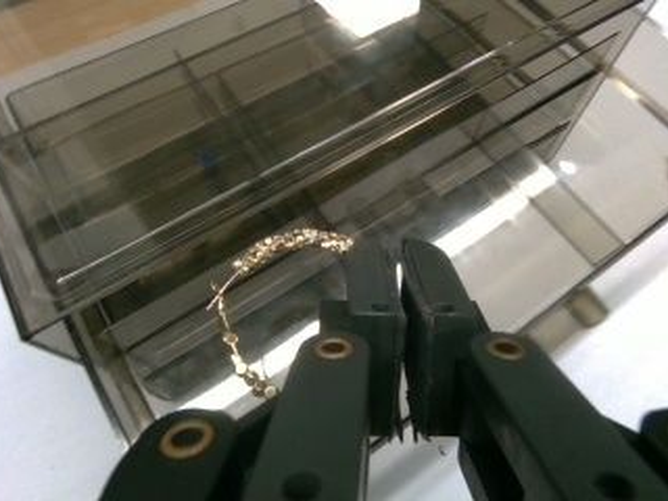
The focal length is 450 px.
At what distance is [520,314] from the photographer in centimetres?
21.8

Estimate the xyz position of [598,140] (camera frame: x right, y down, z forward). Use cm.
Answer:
(15.7, -6.5, 26.3)

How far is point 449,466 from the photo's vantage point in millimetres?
189

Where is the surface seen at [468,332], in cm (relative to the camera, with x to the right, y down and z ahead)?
(2.3, 1.4, 7.7)

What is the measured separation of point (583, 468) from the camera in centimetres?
4.9

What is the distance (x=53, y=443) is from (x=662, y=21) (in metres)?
0.44

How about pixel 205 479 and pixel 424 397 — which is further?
pixel 424 397

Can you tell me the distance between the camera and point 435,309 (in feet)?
0.26

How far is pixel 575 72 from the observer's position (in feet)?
0.61

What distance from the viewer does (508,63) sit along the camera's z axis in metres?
0.15

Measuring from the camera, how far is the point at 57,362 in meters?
0.21

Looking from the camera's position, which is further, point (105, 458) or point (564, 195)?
point (564, 195)

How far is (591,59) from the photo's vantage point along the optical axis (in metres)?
0.18

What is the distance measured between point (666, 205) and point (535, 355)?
233 mm

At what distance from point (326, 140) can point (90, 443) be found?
0.536 ft

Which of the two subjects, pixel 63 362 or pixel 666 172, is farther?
pixel 666 172

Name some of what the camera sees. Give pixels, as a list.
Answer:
- gold chain bracelet (251, 303)
- smoky transparent plastic compartment box (163, 136)

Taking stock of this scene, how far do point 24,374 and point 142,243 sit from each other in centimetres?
13.9
